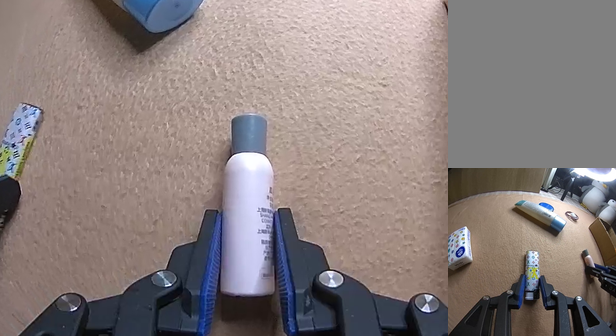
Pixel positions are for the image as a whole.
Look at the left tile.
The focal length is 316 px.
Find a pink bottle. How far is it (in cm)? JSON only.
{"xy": [247, 217], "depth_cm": 11.1}
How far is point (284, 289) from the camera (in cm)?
7.9
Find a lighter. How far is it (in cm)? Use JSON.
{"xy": [18, 141], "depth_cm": 15.0}
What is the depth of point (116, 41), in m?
0.176
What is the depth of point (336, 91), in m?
0.146
